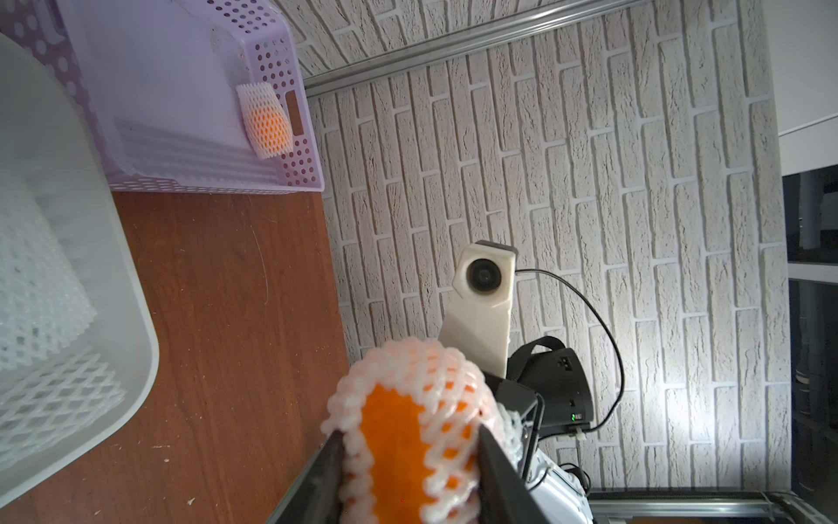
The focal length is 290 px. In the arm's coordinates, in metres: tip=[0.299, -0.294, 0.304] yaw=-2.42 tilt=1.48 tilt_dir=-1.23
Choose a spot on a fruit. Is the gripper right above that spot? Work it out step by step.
Fruit: pixel (389, 453)
Where the gripper would land: left of the image
Offset right in the image: about -0.017 m (measured in the arm's xy plane; from this camera angle, the point appears right of the landing spot)
Offset up in the image: about -0.007 m
Image right, in the arm's axes = (cos(yaw), sin(yaw)) = (cos(-2.42), sin(-2.42)) = (-0.751, -0.661)
Image up, in the arm's axes = (-sin(yaw), cos(yaw)) = (0.661, -0.751)
Move = offset right * image right + offset up * image up = -0.017 * (-0.751, -0.661) + (-0.007) * (0.661, -0.751) = (0.008, 0.016) m
New position = tip + move = (0.299, -0.294) + (0.008, 0.016) = (0.307, -0.278) m
Length of the move = sqrt(0.008^2 + 0.016^2) = 0.018 m
Lined up (within 0.02 m)? 0.018 < 0.02, so yes
